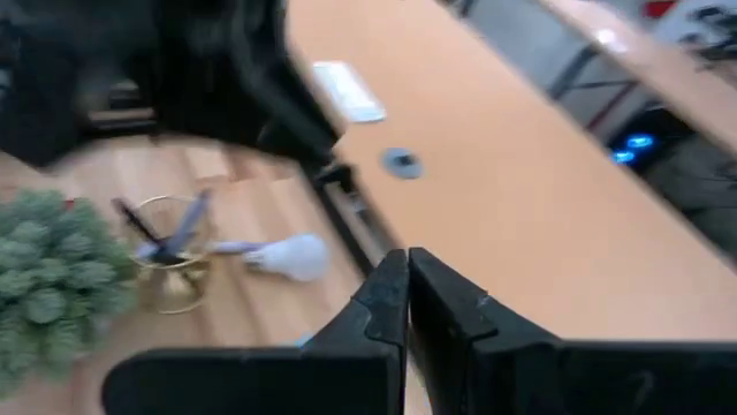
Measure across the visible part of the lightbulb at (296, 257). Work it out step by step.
Physical size ≈ 10.7 cm
Edges: (243, 257), (328, 257)
Apparent size = 328 - 243 = 85 px
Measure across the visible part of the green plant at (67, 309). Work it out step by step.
Physical size ≈ 13.3 cm
Edges: (67, 203), (67, 370)
Apparent size = 370 - 203 = 167 px
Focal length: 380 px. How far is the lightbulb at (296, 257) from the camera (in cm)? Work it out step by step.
Distance from the camera = focal length * physical size / apparent size = 380 * 10.7 / 85 = 47.8 cm
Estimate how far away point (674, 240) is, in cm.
81.2
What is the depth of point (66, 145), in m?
0.114
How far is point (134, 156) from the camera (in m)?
0.498
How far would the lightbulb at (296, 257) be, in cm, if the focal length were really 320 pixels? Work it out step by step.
Distance from the camera = focal length * physical size / apparent size = 320 * 10.7 / 85 = 40.3 cm
